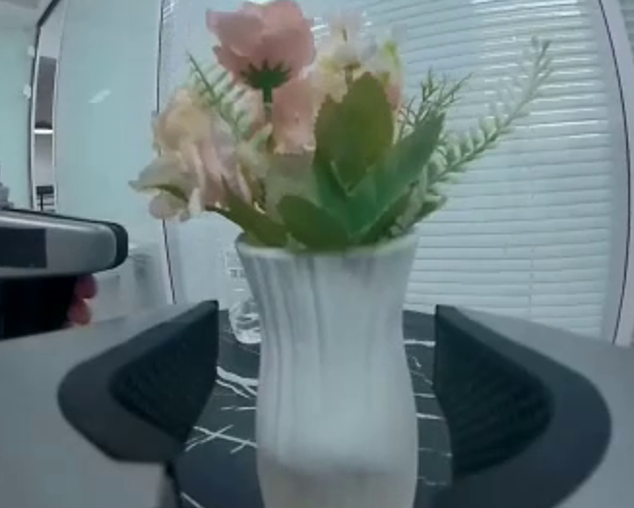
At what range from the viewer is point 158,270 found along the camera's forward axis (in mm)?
938

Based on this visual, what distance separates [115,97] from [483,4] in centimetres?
120.7

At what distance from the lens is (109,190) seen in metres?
1.001

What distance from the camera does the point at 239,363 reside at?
1.483 feet

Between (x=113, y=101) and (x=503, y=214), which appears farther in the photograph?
(x=113, y=101)

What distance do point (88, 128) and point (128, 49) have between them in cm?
45.6

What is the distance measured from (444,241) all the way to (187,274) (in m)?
0.724

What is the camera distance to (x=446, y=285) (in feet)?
1.804

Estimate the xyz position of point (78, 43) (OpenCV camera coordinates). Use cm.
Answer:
(-123.8, -95.9, 96.5)

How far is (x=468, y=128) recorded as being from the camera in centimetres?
44.2

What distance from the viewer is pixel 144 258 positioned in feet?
3.139

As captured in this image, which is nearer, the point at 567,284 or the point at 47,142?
the point at 567,284

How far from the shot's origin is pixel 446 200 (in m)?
0.499

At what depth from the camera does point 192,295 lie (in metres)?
0.885

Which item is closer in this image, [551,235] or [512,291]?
[551,235]

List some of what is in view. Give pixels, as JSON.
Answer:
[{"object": "white ribbed vase", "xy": [324, 427]}]

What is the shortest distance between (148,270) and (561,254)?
1.139 meters

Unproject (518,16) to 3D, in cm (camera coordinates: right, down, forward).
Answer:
(35.7, -37.6, 32.8)
